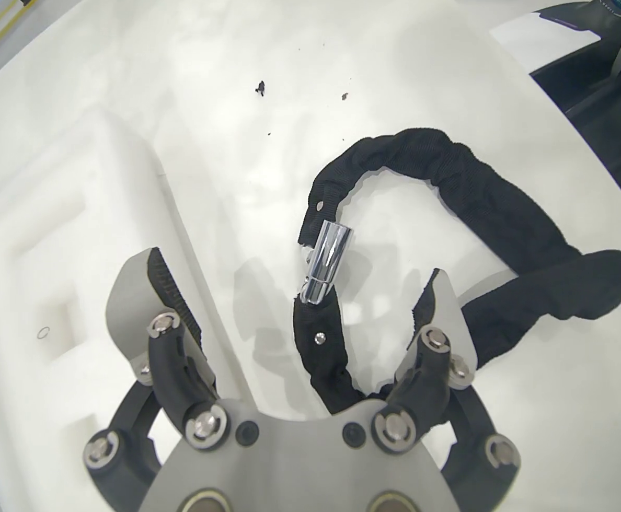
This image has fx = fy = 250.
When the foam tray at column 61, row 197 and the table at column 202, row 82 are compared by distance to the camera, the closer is the foam tray.
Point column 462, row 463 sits 6.3cm from the camera.
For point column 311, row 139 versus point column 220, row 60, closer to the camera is point column 311, row 139.
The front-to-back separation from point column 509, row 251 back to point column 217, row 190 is 5.3cm.
